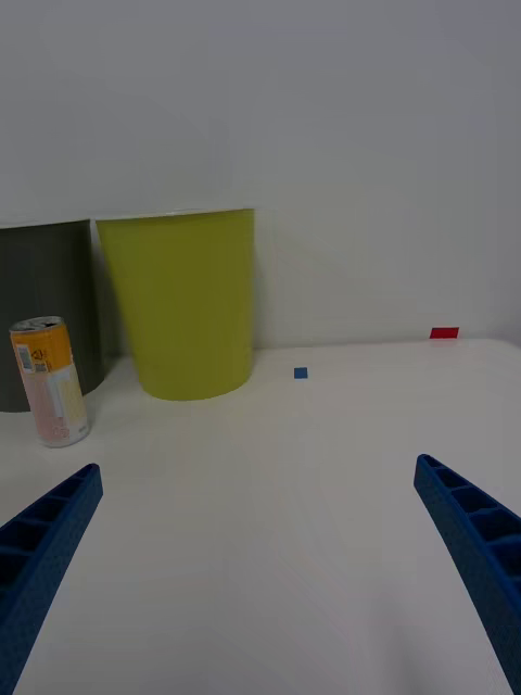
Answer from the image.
For the point at (192, 404) and the point at (355, 348), which is farther from the camera?

point at (355, 348)

Roughly how far is the point at (192, 404) from the point at (75, 175) in the actual scene, in mm?

375

So how far away from us is the point at (75, 175) in this picture, in mm?

609

Determine whether the point at (129, 52) or the point at (102, 315) is closer to the camera.

point at (129, 52)

